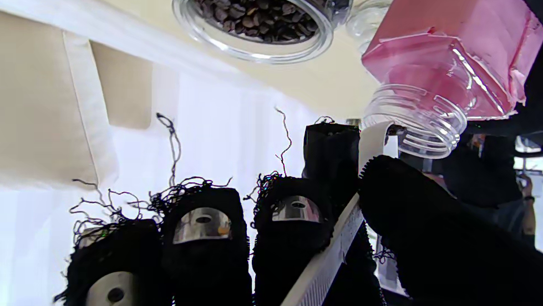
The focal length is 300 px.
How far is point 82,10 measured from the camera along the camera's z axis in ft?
1.43

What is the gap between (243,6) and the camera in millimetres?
204

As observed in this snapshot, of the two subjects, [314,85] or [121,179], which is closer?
[121,179]

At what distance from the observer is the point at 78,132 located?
16.31 inches

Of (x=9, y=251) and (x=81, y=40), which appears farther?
(x=81, y=40)

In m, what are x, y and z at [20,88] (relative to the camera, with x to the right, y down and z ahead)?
(-0.304, -0.078, 0.374)

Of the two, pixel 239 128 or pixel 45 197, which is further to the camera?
pixel 239 128

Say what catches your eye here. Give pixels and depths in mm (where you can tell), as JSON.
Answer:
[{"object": "white scoop", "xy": [316, 292], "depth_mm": 67}, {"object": "glass jar", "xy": [259, 15]}]

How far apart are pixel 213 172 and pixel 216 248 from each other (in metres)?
0.52

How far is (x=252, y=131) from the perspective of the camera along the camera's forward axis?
681 millimetres

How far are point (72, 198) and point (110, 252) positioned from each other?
0.40 metres

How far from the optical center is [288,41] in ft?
0.70

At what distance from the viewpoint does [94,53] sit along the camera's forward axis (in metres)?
0.44

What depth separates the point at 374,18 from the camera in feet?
1.16

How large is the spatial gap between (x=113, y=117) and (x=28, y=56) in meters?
0.12

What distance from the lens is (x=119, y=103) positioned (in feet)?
1.51

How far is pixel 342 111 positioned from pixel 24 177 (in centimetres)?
72.6

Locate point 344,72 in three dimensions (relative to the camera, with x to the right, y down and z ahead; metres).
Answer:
(0.142, -0.155, 0.592)
